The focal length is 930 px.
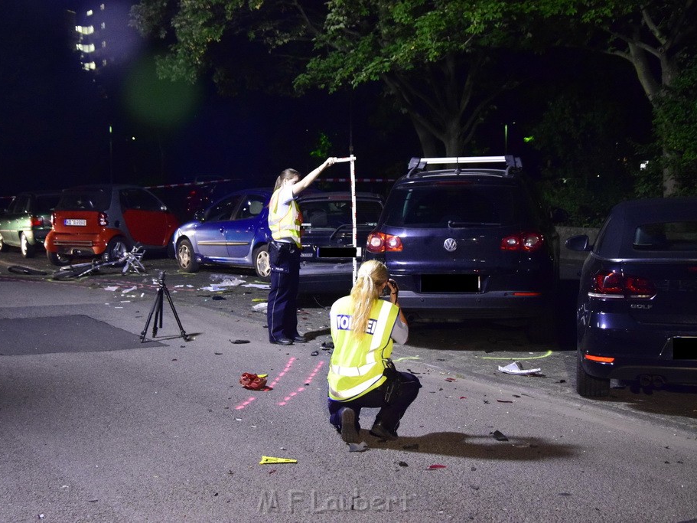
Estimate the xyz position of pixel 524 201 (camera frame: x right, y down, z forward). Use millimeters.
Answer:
(1677, -569, 8872)

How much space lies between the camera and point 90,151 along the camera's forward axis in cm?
5675

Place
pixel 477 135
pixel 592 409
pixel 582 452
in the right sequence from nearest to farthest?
pixel 582 452 → pixel 592 409 → pixel 477 135

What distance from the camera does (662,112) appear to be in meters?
19.0

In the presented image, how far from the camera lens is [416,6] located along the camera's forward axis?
20.7m

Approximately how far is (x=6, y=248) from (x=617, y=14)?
49.7ft

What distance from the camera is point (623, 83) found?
2718 centimetres

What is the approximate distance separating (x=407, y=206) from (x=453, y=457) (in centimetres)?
380

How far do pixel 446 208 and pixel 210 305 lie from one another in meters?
4.64

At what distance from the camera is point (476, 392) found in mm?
7420

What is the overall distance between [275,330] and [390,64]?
13.3 metres

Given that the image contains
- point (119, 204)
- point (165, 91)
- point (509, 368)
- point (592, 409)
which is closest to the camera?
point (592, 409)

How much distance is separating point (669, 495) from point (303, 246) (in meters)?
6.90

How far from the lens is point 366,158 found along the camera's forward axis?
33.5 m

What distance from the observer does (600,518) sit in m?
4.60

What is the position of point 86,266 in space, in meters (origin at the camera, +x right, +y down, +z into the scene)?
(-4.67, 0.08, 16.47)

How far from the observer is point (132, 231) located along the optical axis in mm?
17935

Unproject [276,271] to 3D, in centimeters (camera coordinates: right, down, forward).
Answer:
(-73, 10, 940)

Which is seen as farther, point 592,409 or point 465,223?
point 465,223

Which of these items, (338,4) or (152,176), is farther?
(152,176)

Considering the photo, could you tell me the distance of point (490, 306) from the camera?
8.59m

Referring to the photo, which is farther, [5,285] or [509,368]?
[5,285]

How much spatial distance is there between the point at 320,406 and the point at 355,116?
2737 cm
